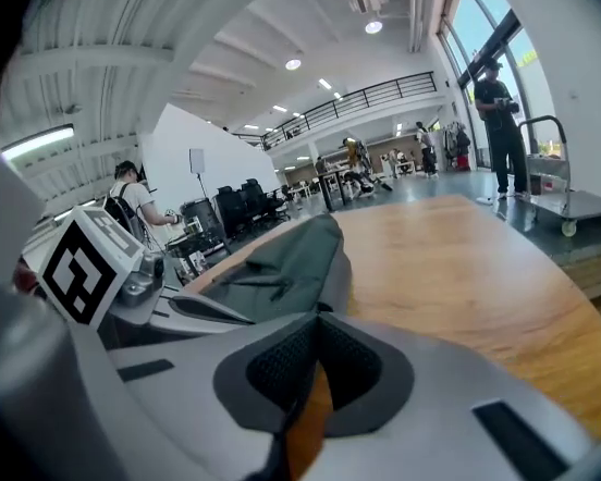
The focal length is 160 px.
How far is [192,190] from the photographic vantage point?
297.2cm

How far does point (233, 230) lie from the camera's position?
358.7cm

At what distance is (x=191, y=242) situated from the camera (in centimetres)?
142.3

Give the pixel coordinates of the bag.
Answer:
(293, 262)

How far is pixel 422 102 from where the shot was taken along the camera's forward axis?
11.315ft

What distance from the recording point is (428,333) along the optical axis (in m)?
0.16

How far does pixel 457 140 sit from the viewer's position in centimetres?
286.4

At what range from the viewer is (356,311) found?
0.823 feet

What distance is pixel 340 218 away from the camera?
2.626ft
